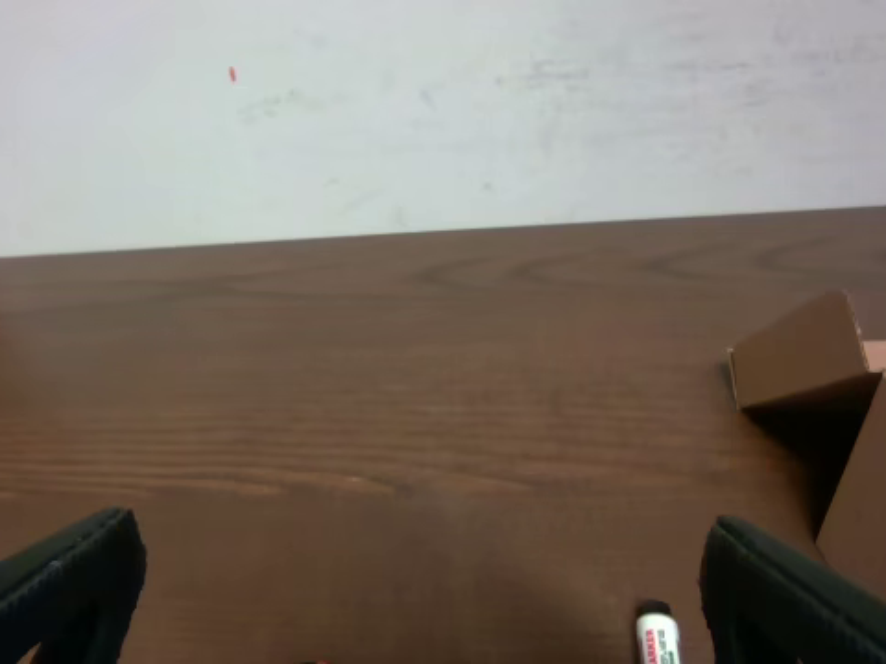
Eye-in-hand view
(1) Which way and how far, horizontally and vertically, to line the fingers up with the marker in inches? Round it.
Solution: 4 inches right, 5 inches down
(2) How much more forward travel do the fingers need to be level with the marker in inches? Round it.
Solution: approx. 4 inches
